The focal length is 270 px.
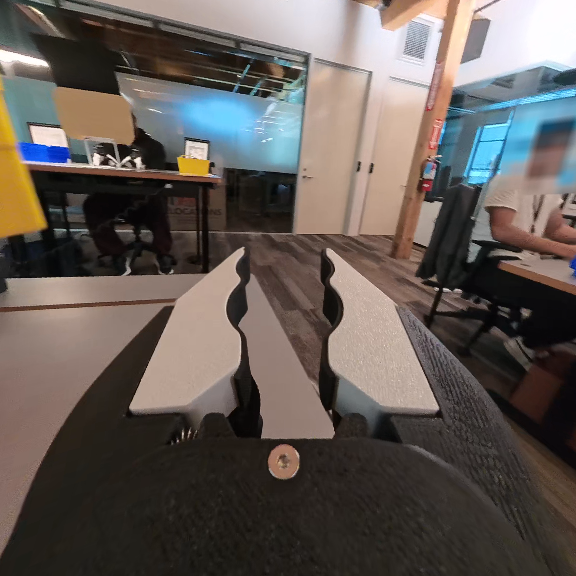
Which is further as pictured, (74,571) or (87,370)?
(87,370)

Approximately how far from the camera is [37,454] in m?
0.293

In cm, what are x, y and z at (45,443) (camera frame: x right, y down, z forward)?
(-26.5, 16.8, 30.3)

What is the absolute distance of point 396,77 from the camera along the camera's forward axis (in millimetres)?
3816

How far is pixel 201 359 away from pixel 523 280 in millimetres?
1791

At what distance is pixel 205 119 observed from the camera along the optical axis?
340.8 cm

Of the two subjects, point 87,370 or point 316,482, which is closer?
point 316,482

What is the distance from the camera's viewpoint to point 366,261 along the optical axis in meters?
3.366

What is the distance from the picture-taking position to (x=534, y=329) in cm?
150.3

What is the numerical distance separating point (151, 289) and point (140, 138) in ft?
7.180

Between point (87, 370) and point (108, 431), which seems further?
point (87, 370)

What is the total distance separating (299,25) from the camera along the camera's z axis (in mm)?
3210

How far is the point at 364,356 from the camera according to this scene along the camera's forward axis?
77 millimetres

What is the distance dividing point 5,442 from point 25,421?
0.027 m

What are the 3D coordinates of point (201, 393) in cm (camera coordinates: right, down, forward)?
(-2.1, 2.5, 6.7)

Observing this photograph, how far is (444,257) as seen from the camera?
5.590 ft

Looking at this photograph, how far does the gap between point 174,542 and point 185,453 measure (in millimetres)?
13

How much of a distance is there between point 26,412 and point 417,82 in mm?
5377

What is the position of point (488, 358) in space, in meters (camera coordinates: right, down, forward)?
(1.217, 0.421, 1.676)

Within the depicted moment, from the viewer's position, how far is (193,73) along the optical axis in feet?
10.432

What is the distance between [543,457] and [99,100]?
8.445 ft
